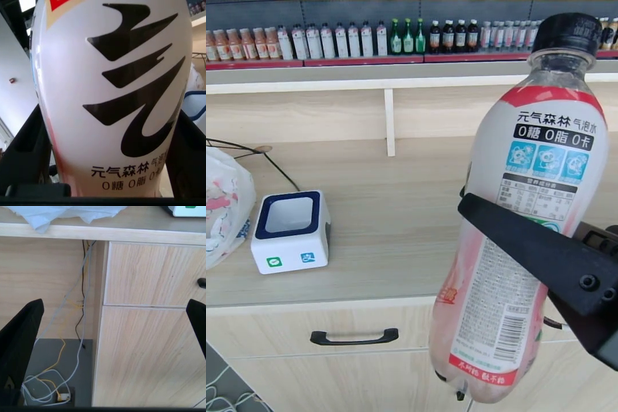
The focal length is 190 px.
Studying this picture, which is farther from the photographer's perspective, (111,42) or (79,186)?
(79,186)

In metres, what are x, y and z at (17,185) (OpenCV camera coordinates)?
(-0.029, 0.028, 0.062)

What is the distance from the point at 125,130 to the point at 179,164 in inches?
1.37

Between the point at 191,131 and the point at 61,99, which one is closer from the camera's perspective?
the point at 61,99

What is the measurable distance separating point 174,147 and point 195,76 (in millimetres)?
512

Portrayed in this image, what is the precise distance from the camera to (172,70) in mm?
67

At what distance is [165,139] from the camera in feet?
0.265

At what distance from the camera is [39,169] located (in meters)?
0.074

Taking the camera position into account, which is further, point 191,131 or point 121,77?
point 191,131

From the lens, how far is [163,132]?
3.07 inches

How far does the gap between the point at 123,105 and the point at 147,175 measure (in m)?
0.039

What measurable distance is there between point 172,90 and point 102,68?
28 millimetres

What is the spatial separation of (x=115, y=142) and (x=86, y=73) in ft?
0.096

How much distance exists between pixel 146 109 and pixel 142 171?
0.099 feet

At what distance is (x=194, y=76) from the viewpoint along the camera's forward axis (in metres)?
0.541

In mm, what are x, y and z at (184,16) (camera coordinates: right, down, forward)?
(27, -29, 64)

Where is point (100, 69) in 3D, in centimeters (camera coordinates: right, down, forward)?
(-0.1, -1.1, 6.1)

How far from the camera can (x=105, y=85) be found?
63mm

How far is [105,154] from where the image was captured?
7.4cm

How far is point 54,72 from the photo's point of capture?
64 mm

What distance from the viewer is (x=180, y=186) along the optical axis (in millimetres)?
85
